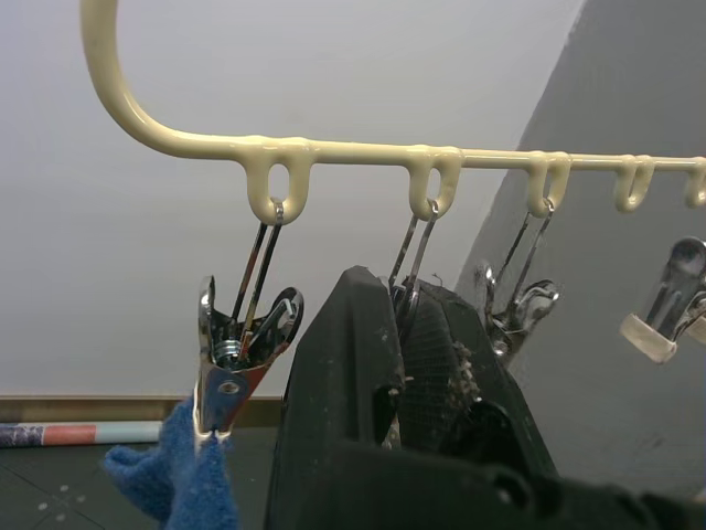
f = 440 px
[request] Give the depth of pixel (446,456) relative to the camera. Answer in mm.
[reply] approx. 67 millimeters
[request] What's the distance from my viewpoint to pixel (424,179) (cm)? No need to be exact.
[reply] approx. 12 centimeters
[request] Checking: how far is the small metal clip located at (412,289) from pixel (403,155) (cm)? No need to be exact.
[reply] approx. 4 centimeters
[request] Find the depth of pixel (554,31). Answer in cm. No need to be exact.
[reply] approx. 75 centimeters
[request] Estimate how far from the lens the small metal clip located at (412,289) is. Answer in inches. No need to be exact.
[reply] approx. 4 inches
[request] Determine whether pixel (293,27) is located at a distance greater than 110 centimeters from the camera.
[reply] no
